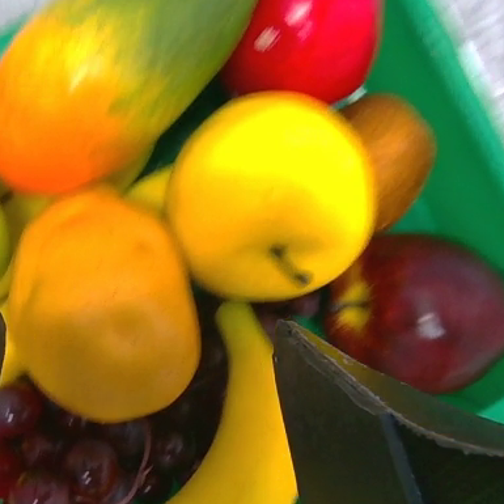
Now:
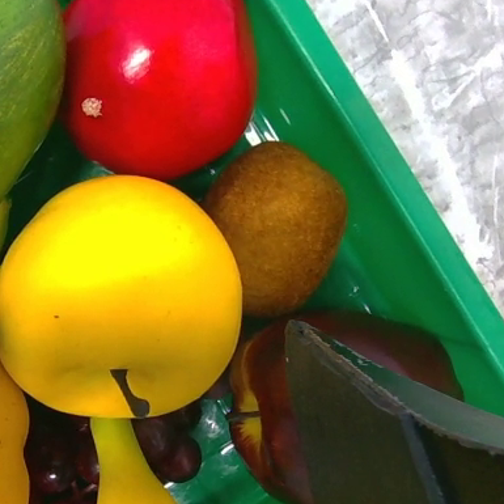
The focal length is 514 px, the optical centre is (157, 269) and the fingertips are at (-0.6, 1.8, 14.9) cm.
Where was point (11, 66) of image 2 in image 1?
out of view
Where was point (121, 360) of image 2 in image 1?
[284, 237]
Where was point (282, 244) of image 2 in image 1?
[386, 172]
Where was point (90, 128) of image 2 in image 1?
[255, 62]
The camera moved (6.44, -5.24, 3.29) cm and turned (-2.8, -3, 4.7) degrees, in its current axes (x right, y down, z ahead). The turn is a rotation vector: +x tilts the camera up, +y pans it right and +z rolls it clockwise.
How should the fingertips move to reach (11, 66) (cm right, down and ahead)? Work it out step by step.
Match in image 1: out of view, so can't triangulate
Estimated depth: about 13.0 cm
Right of the camera = (x - centre x) * depth / focal length = (11 - 157) * 13.0 / 514 = -3.7 cm
Down from the camera = (y - centre y) * depth / focal length = (66 - 269) * 13.0 / 514 = -5.1 cm
Offset = (right, down, depth) - fingertips = (-3.7, -5.1, 13.0) - (-0.6, 1.8, 14.9) = (-3.1, -6.9, -1.9) cm
Is that point where the fingertips would close? no
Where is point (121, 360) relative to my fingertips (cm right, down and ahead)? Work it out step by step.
Match in image 1: (284, 237)
Lens distortion: small
Without the rotation = (284, 237) rotated by (2.8, 3, -4.7) degrees = (309, 199)
Shift in x = 309 - 121 = 188 px
Pixels from centre = 309 - 157 = 152 px
Depth = (focal length * move right - pixels from centre * move ahead) / shift = (514 * 6.44 - 152 * 3.29) / 188 = (3310.16 - 500.08) / 188 = 2810.08 / 188 = 14.9 cm
Right of the camera = (x - centre x) * depth / focal length = (121 - 157) * 14.9 / 514 = -1.0 cm
Down from the camera = (y - centre y) * depth / focal length = (360 - 269) * 14.9 / 514 = 2.6 cm
Offset = (right, down, depth) - fingertips = (-1.0, 2.6, 14.9) - (-0.6, 1.8, 14.9) = (-0.4, 0.8, 0.0) cm
Is that point where the fingertips would close? yes
